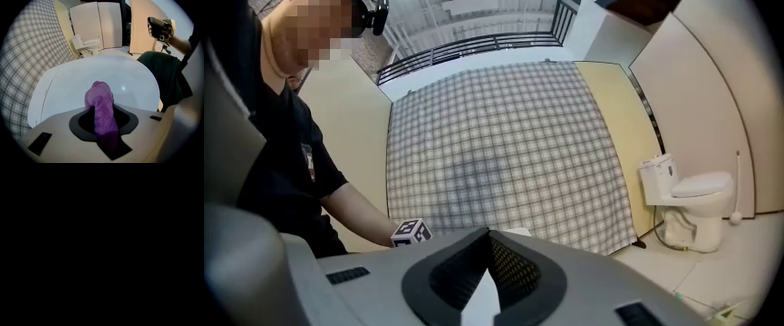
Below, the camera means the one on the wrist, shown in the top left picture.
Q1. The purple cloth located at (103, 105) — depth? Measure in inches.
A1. 3.1 inches

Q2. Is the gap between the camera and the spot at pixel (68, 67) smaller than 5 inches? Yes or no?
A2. no

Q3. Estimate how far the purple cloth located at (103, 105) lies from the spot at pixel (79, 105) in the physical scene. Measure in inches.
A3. 3.1 inches

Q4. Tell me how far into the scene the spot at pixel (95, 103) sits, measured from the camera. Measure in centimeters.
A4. 8.4 centimeters

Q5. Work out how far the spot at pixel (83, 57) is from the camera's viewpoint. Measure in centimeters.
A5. 127.4 centimeters

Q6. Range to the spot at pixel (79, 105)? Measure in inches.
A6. 4.5 inches

